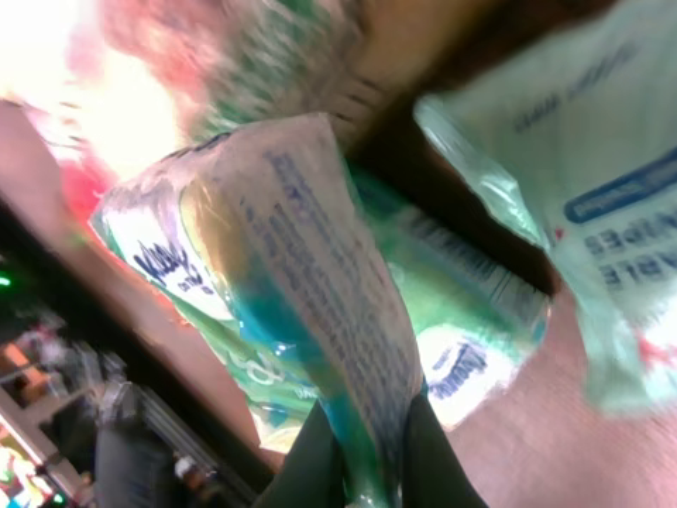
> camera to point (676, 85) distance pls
61 mm
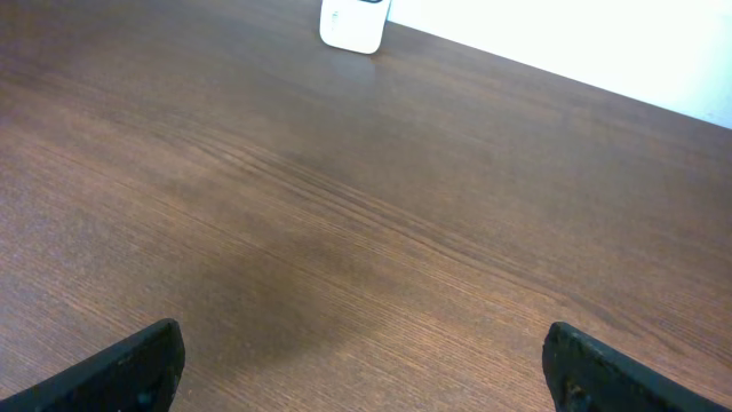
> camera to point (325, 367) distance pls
261 mm
